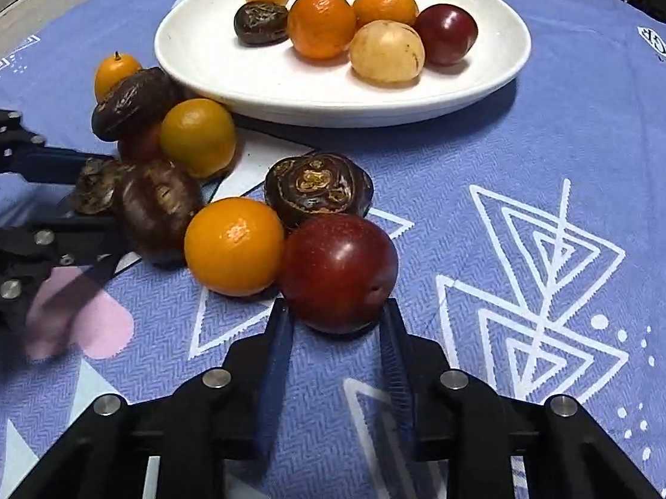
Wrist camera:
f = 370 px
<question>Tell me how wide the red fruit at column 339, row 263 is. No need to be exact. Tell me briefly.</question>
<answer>Approximately 36 mm.</answer>
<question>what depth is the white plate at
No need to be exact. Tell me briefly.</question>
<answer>208 mm, roughly.</answer>
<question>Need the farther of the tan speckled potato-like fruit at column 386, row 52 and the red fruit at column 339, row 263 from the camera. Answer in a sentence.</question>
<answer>I'd go with the tan speckled potato-like fruit.</answer>
